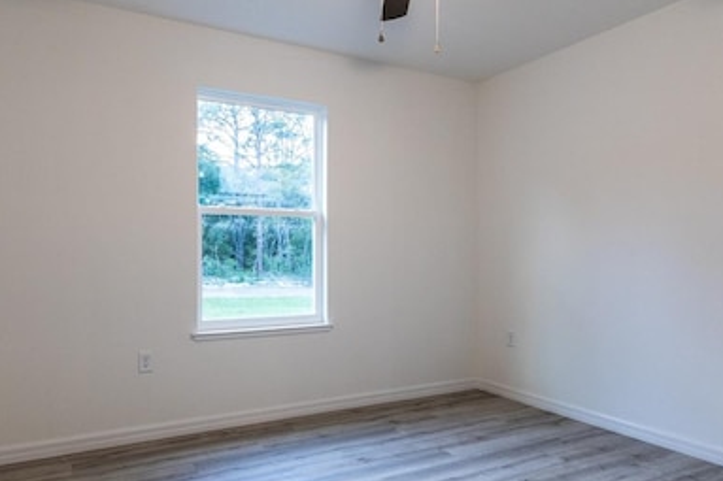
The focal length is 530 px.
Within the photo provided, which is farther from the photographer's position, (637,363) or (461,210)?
(461,210)

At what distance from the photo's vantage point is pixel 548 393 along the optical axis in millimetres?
3769

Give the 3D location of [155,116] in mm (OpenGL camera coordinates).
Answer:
(-1224, 733, -3076)

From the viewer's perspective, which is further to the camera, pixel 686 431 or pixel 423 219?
pixel 423 219

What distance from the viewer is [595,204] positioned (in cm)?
352

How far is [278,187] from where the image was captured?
11.8ft

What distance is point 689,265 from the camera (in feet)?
9.89

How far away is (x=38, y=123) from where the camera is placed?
108 inches

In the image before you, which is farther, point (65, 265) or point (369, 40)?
point (369, 40)

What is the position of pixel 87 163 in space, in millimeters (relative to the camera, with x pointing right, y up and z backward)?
(-1537, 430, -2872)

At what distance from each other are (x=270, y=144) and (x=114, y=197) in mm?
1091

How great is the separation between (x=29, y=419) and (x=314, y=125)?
252 centimetres

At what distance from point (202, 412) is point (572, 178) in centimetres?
287

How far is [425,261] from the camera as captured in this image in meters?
4.12

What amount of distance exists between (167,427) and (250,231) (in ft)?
4.36

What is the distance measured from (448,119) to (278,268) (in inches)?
72.3

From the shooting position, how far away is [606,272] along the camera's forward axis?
135 inches

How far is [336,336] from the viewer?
3685mm

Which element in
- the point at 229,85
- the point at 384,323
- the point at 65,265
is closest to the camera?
the point at 65,265

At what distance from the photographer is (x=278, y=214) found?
3559 mm

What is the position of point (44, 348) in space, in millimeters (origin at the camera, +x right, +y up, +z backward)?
(-1726, -585, -2724)

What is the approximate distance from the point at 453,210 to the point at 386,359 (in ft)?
4.30

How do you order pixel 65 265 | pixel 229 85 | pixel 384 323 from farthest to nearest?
pixel 384 323, pixel 229 85, pixel 65 265
